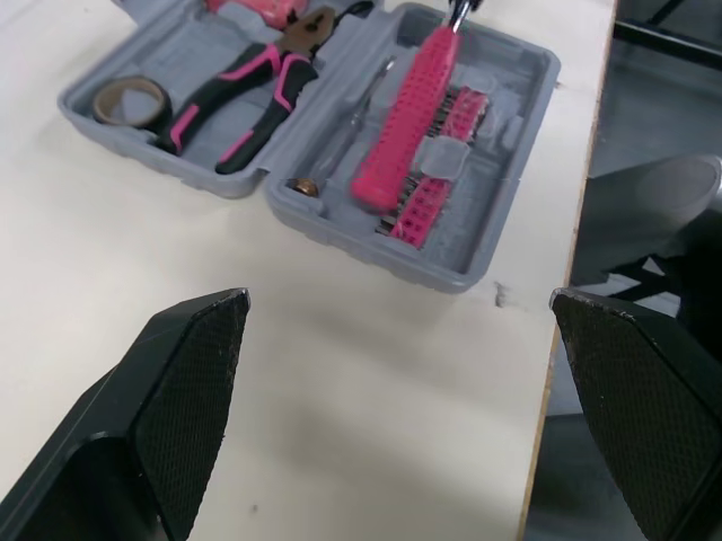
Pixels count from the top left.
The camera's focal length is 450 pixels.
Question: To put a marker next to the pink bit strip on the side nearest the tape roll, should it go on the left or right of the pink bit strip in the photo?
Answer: left

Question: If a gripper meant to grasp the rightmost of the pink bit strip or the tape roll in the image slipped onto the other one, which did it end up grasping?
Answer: the tape roll

